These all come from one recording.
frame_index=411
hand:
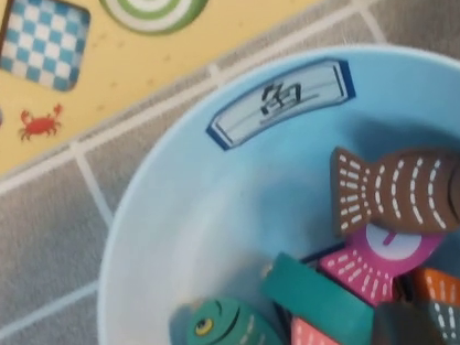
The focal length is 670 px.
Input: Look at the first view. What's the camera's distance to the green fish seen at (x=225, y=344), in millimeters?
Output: approx. 176 millimeters
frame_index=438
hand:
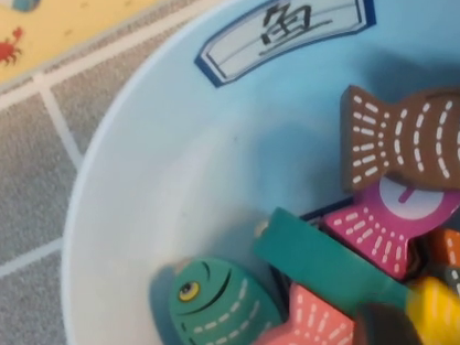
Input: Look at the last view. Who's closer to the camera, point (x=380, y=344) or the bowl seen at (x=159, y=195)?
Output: point (x=380, y=344)
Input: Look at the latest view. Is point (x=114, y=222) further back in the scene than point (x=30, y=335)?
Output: no
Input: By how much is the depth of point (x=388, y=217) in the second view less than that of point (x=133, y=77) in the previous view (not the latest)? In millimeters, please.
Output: 47 millimeters
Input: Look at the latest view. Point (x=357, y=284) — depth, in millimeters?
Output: approx. 144 millimeters
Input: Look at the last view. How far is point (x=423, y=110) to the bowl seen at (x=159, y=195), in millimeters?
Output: approx. 64 millimeters
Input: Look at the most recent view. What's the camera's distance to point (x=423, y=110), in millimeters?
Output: approx. 145 millimeters
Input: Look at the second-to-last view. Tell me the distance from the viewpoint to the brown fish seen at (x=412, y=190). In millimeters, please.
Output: approx. 170 millimeters
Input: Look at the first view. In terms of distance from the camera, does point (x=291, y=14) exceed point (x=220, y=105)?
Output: yes
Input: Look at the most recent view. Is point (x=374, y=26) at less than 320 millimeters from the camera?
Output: yes
